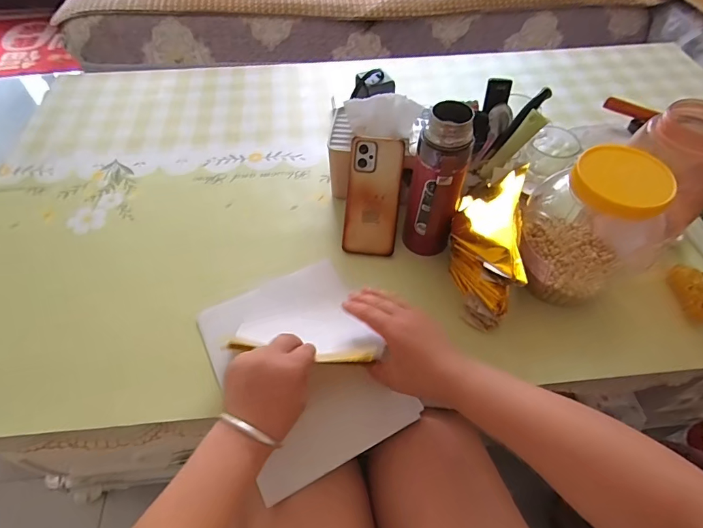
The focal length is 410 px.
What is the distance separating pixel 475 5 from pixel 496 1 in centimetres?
6.3

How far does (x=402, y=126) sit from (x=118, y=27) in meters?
1.112

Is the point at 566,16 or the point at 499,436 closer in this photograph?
the point at 499,436

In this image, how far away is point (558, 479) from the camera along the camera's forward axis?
1.127 ft

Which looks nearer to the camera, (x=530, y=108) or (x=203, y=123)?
(x=530, y=108)

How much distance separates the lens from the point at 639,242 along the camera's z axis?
487 mm

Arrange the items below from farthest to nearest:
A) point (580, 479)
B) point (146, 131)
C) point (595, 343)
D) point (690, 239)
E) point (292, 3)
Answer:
point (292, 3) → point (146, 131) → point (690, 239) → point (595, 343) → point (580, 479)

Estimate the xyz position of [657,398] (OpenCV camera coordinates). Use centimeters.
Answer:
(58.3, 25.5, 78.7)

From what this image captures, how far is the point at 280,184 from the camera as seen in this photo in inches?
27.55

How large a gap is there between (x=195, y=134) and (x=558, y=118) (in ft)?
2.355

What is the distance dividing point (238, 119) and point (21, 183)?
0.384m

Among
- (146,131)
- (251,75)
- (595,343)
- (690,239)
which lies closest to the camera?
(595,343)

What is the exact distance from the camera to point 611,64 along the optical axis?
90.6cm

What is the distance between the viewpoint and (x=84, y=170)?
72.0cm

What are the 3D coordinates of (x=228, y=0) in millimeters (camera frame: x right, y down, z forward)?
(-367, -786, 1231)

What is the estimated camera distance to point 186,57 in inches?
50.72

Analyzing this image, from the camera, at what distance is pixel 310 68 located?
943mm

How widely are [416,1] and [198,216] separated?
3.363 ft

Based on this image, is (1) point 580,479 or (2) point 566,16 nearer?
(1) point 580,479

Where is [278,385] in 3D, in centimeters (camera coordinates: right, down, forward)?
(-6.8, 11.4, 38.6)

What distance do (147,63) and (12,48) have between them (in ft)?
4.630

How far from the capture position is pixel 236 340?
50.4 cm

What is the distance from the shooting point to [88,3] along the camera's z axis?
4.169ft
